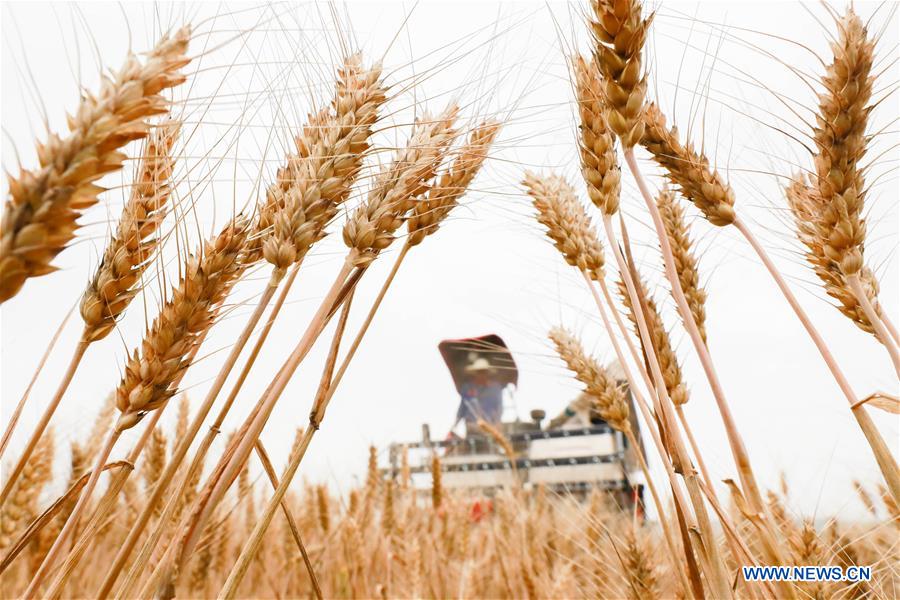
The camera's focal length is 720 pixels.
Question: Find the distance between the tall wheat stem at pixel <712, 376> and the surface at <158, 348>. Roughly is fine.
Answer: Just about 40cm.

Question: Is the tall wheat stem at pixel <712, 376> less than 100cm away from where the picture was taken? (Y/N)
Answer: Y.

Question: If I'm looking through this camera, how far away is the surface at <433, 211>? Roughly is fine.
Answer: Estimated at 61cm.

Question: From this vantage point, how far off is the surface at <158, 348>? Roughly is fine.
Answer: Maybe 46cm.

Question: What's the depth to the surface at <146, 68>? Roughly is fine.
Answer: Estimated at 39cm.

